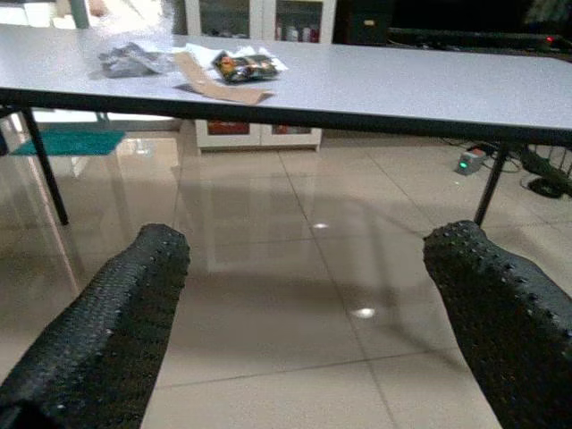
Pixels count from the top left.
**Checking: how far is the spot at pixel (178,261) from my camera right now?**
The depth is 9.3 cm.

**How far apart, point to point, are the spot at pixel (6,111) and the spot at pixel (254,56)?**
Around 99.8 cm, point to point.

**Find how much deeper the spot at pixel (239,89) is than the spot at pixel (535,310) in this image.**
The spot at pixel (239,89) is farther by 41.6 cm.

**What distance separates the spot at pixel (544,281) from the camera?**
About 7.0 cm from the camera.

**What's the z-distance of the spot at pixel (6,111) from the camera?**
Around 111.8 cm.

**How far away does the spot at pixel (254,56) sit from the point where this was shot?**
I'd say 55.4 cm.

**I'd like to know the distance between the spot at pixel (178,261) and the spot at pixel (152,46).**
I get 54.6 cm.

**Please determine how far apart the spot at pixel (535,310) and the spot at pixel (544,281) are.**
Estimated: 0.9 cm.

